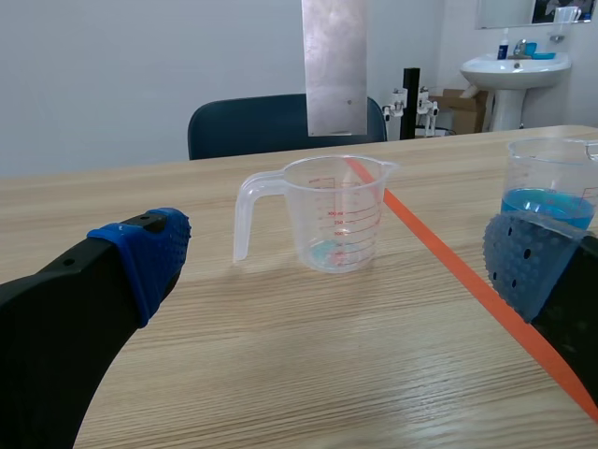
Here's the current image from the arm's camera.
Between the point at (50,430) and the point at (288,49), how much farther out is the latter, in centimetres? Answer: 134.3
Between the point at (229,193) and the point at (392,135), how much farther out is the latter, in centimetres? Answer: 163.2
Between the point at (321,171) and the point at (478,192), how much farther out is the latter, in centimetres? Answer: 12.6
